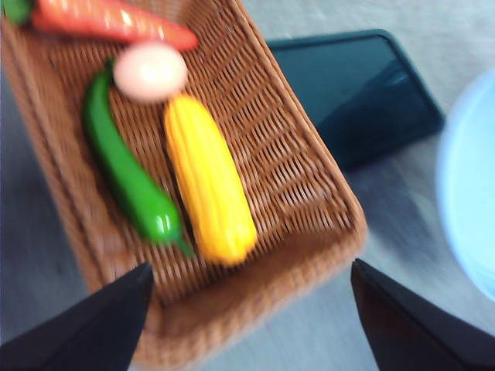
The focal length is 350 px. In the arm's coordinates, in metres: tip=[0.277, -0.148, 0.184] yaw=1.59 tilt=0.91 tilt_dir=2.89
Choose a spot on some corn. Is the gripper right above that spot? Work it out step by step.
Corn: at (208, 189)
Spot straight below the gripper: (197, 317)
Error right in the picture: about 0.000 m
Error up in the picture: about 0.083 m
Picture right, in the arm's axes = (cos(yaw), sin(yaw)) = (cos(1.59), sin(1.59)) = (-0.019, 1.000)
Picture up, in the arm's axes = (-sin(yaw), cos(yaw)) = (-1.000, -0.019)
Move = error right * picture right + error up * picture up = 0.000 * (-0.019, 1.000) + 0.083 * (-1.000, -0.019) = (-0.083, -0.002) m
Target = tip + move = (0.277, -0.148) + (-0.083, -0.002) = (0.194, -0.150) m
Distance to move = sqrt((-0.083)^2 + (-0.002)^2) = 0.083 m
Lined up (within 0.02 m)? 0.083 >= 0.02, so no
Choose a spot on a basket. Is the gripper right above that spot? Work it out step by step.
Basket: at (310, 186)
Spot straight below the gripper: (197, 317)
Error right in the picture: about 0.087 m
Error up in the picture: about 0.106 m
Picture right, in the arm's axes = (cos(yaw), sin(yaw)) = (cos(1.59), sin(1.59)) = (-0.019, 1.000)
Picture up, in the arm's axes = (-sin(yaw), cos(yaw)) = (-1.000, -0.019)
Move = error right * picture right + error up * picture up = 0.087 * (-0.019, 1.000) + 0.106 * (-1.000, -0.019) = (-0.108, 0.085) m
Target = tip + move = (0.277, -0.148) + (-0.108, 0.085) = (0.169, -0.063) m
Distance to move = sqrt((-0.108)^2 + 0.085^2) = 0.137 m
Lined up (within 0.02 m)? 0.137 >= 0.02, so no
